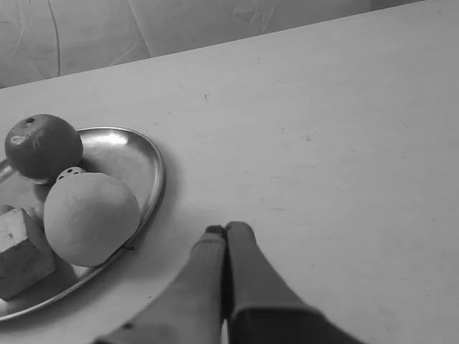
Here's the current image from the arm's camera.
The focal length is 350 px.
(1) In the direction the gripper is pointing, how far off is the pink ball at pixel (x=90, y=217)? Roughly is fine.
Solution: approximately 13 centimetres
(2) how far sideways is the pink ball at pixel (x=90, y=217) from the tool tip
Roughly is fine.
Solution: left 10 centimetres
